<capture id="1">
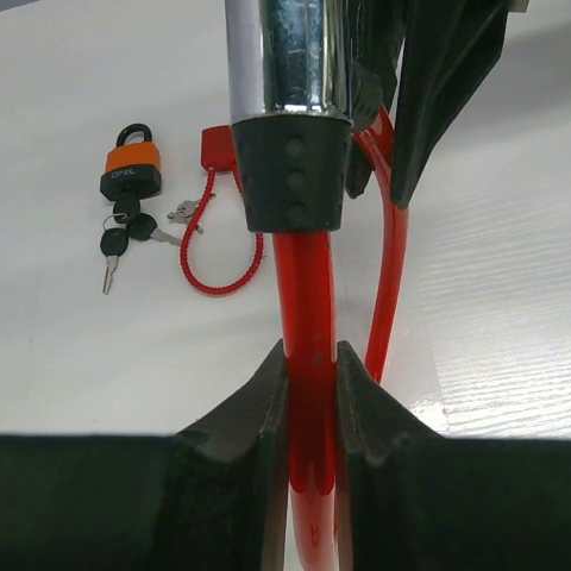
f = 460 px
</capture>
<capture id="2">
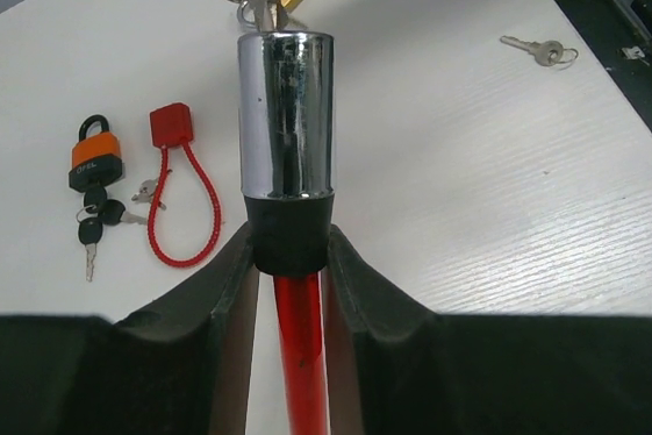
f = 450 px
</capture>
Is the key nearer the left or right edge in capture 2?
left

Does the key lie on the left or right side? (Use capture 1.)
left

